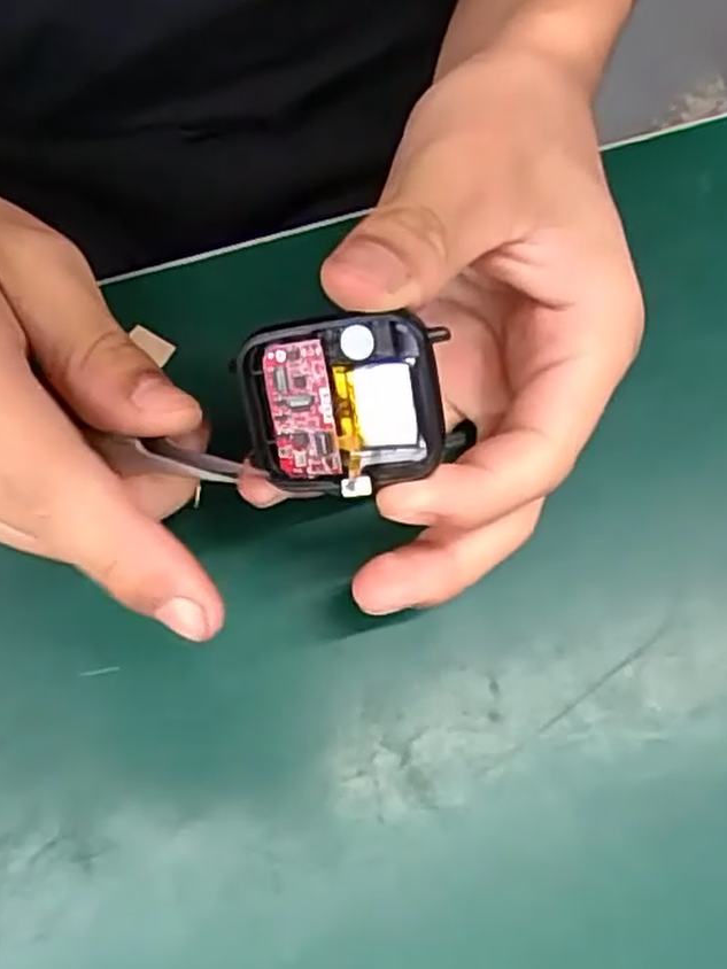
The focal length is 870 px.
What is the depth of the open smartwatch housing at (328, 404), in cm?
19.1
